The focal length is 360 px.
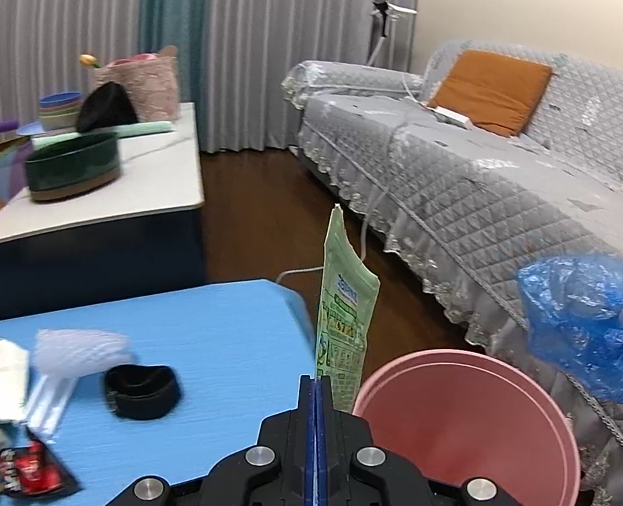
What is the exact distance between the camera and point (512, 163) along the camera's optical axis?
26.55 inches

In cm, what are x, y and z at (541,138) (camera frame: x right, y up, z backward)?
(85.0, 45.8, -108.5)

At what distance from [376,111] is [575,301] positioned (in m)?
1.119

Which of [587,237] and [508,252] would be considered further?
[508,252]

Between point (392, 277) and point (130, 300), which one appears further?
point (392, 277)

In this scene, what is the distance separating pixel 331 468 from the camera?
0.071 metres

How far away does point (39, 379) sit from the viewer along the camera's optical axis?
24.4 cm

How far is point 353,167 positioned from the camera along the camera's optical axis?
1.173 meters

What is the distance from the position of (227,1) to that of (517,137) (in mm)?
1692

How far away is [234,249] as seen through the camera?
3.604 ft

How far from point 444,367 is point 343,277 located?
0.297 m

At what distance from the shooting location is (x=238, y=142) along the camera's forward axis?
212.6 cm

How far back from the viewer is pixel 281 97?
205.5cm

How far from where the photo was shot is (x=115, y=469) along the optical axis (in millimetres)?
191

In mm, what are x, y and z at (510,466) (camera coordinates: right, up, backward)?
(246, -253, -326)

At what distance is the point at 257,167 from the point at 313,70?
0.606 m

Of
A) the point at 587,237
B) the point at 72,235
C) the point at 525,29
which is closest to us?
the point at 72,235

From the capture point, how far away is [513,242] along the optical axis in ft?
1.864

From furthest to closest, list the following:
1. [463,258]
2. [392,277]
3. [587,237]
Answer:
[392,277]
[463,258]
[587,237]

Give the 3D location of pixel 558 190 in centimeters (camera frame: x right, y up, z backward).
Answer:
(45.4, 13.2, -54.0)

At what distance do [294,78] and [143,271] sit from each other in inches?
61.50

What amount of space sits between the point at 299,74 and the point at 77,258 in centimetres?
156.9
